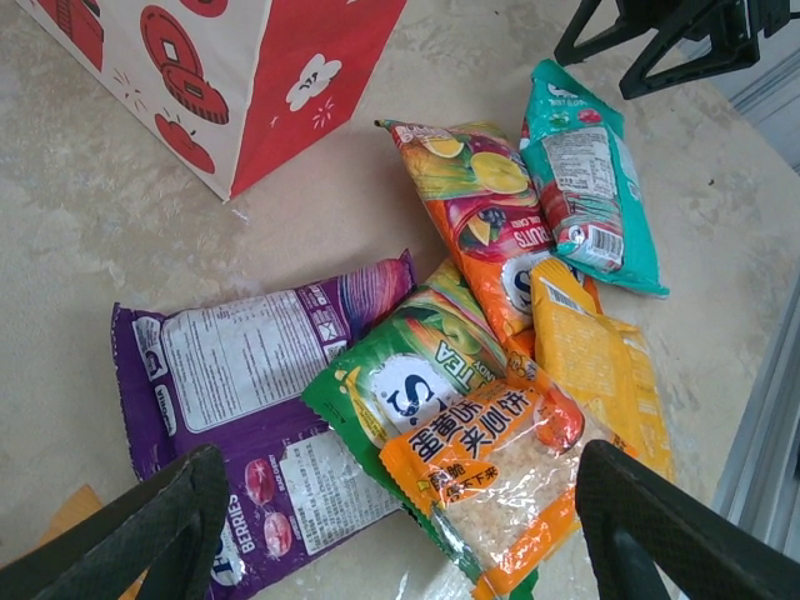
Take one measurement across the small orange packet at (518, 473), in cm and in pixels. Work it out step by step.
Physical size ≈ 7.0 cm
Endpoints: (466, 396), (563, 539)
Apparent size = √((563 − 466)² + (539 − 396)²) = 173 px
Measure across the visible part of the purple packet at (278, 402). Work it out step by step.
Physical size ≈ 11.8 cm
Endpoints: (259, 296), (307, 562)
Apparent size = √((307 − 259)² + (562 − 296)²) = 270 px
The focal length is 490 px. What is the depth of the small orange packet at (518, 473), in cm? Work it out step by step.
Distance = focal length × physical size ÷ apparent size = 490 × 7.0 ÷ 173 = 19.8 cm
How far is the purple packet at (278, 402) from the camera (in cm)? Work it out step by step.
Distance = focal length × physical size ÷ apparent size = 490 × 11.8 ÷ 270 = 21.4 cm
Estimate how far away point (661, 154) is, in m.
0.458
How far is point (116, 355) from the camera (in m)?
0.192
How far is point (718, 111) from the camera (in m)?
0.533
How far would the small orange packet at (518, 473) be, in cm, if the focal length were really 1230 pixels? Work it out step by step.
Distance = focal length × physical size ÷ apparent size = 1230 × 7.0 ÷ 173 = 49.8 cm
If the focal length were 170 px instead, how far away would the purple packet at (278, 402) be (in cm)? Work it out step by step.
Distance = focal length × physical size ÷ apparent size = 170 × 11.8 ÷ 270 = 7.4 cm
